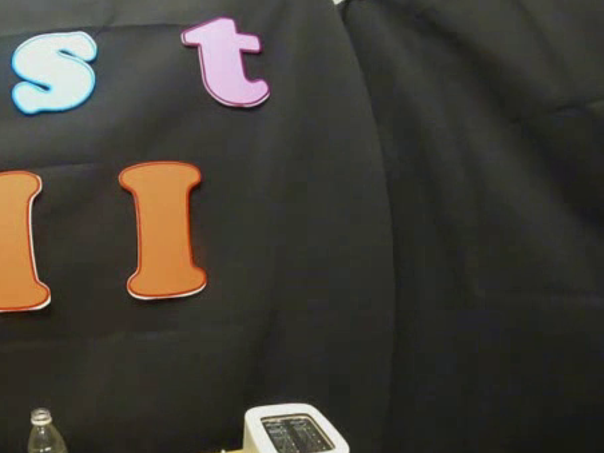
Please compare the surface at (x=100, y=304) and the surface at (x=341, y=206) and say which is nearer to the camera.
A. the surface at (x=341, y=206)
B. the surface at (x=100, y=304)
B
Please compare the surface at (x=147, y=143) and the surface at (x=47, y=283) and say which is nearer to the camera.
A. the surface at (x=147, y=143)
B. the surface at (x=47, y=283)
B
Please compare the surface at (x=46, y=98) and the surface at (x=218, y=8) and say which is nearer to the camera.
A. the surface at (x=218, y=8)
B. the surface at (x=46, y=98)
B
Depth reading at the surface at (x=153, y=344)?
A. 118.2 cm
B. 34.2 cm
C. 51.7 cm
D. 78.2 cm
D
